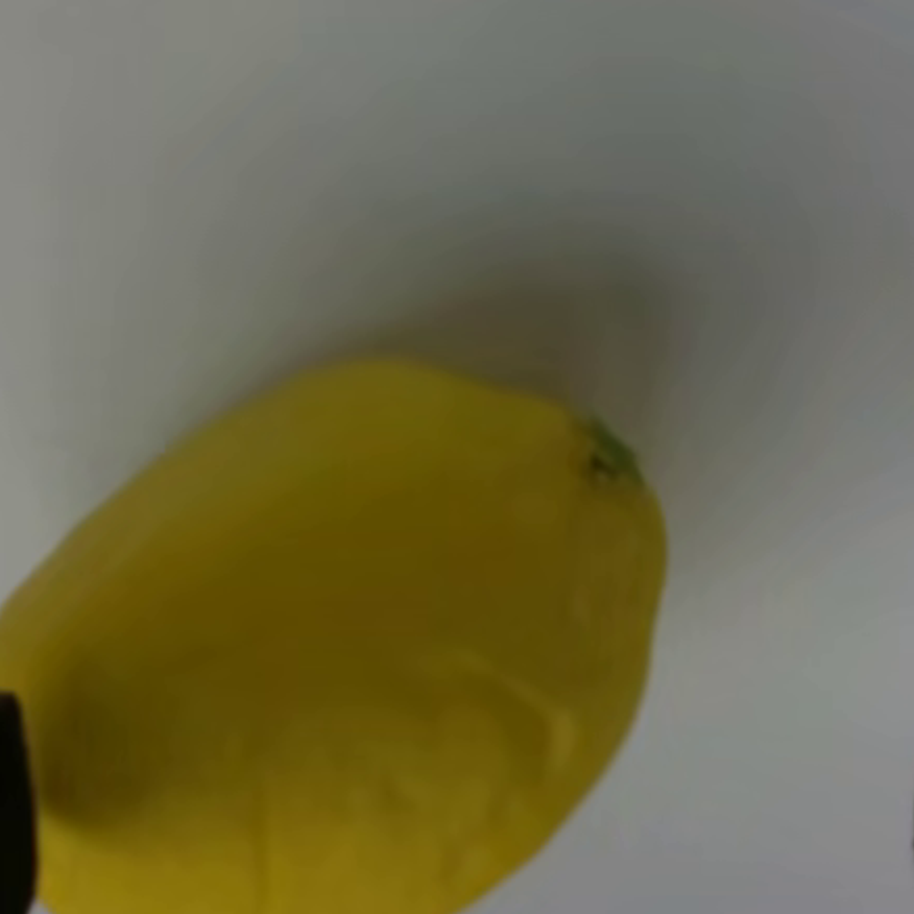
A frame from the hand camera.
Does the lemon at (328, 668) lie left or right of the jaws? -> I'm going with left.
